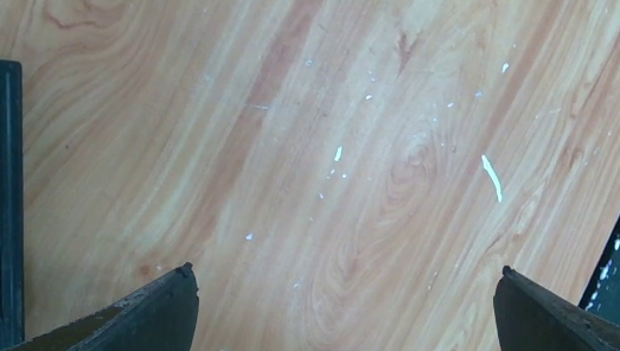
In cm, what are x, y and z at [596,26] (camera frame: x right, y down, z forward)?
(19.8, -10.3, 34.5)

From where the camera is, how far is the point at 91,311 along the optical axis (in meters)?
0.274

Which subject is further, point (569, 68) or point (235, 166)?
point (569, 68)

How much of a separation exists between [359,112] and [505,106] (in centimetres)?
10.1

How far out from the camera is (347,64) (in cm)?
30.4

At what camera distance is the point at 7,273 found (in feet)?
0.803

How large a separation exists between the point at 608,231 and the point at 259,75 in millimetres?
271

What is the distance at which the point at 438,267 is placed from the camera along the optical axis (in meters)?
0.322

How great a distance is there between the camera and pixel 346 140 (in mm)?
305

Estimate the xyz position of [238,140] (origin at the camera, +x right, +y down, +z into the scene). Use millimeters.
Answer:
(-39, -19, 290)

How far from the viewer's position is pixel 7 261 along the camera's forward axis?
0.245 meters

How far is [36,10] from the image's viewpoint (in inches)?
10.44

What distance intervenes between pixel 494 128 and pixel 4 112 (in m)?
0.272

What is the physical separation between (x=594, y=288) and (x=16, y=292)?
364 millimetres

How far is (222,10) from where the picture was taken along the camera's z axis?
0.940 ft

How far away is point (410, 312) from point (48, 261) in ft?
0.685

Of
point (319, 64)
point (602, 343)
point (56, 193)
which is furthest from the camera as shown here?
point (319, 64)

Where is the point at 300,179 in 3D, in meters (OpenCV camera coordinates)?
(-0.005, 0.003, 0.299)

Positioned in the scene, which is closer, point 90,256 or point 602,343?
point 602,343

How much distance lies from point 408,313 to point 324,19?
18.6 cm

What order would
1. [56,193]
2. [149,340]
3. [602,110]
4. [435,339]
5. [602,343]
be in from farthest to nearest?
[602,110], [435,339], [56,193], [149,340], [602,343]

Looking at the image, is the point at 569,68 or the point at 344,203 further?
the point at 569,68

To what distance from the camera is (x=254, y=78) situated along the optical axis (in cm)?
29.1
